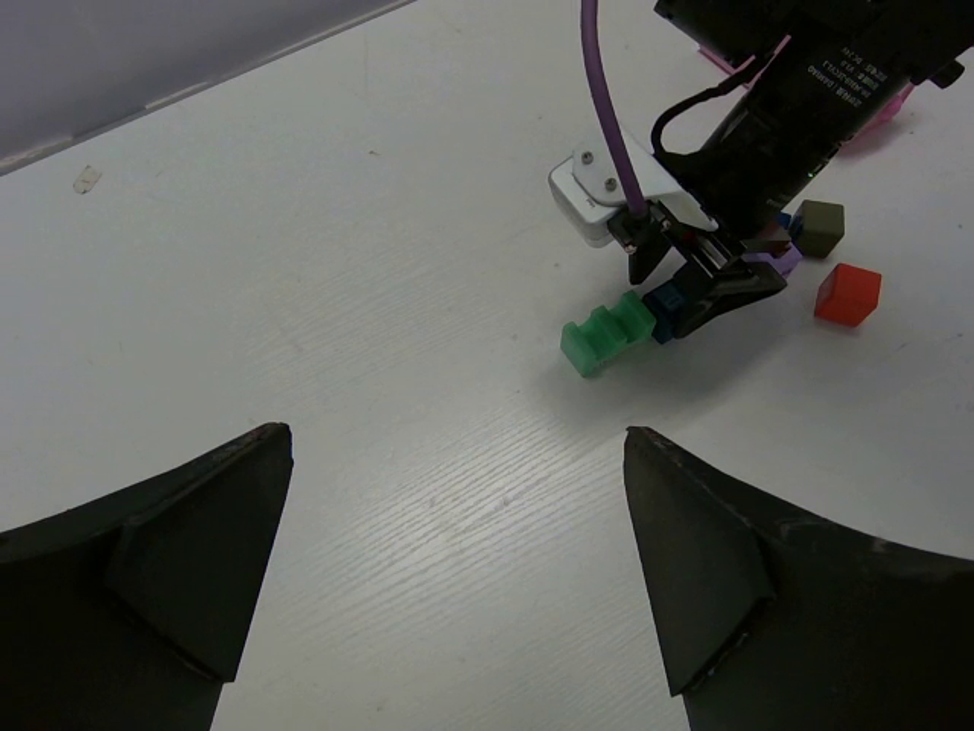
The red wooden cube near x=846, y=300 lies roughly 37.3 centimeters from the fingertips.
